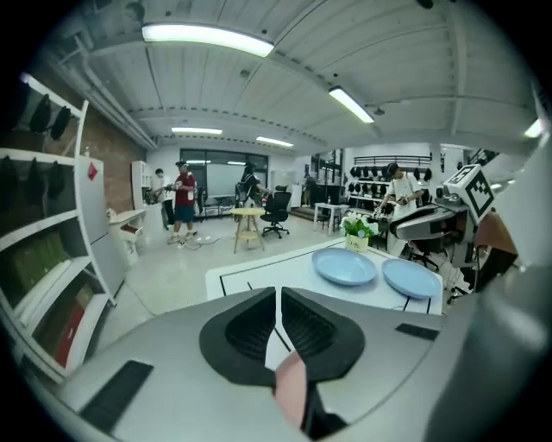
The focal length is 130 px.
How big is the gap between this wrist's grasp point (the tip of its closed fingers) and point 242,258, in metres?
2.032

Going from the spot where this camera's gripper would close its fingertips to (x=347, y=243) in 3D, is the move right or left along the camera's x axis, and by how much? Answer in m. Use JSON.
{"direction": "right", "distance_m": 0.361}

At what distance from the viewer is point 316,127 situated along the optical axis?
305.1 cm

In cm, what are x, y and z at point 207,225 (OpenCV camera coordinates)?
(-204.3, 8.0, 352.7)

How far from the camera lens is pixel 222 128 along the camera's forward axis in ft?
10.362

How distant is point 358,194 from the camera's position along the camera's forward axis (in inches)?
124.55

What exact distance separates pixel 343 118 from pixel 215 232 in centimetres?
412.1

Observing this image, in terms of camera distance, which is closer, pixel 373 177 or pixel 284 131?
pixel 373 177

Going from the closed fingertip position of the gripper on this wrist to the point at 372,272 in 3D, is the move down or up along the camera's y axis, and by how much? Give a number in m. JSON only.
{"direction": "down", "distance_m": 0.127}

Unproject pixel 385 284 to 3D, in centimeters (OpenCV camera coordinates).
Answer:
(38.2, 21.7, 35.8)

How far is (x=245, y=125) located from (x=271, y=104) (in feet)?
3.001

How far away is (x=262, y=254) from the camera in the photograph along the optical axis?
2.161 metres

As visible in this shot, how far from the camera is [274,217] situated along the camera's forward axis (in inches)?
114.01

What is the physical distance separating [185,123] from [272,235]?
3.738 metres

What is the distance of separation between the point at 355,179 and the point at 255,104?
299.1cm

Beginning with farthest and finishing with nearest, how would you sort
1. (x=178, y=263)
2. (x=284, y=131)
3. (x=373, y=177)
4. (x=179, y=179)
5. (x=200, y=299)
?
1. (x=284, y=131)
2. (x=373, y=177)
3. (x=179, y=179)
4. (x=178, y=263)
5. (x=200, y=299)

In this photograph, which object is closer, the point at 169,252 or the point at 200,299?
the point at 200,299

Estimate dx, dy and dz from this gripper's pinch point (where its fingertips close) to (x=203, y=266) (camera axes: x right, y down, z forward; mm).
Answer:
(-1076, 575, 1585)

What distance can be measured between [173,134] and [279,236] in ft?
15.047

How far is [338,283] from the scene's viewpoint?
1.280 ft

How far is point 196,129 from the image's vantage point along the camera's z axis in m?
2.398

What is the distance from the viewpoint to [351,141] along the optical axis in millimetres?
3398

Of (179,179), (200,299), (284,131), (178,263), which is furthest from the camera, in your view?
(284,131)

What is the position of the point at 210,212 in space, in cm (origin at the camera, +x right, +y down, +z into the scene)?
(-246.4, -37.2, 443.4)

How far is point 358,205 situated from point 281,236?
248.0cm

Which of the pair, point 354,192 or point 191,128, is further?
point 354,192

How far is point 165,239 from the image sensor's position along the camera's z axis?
2.422 meters
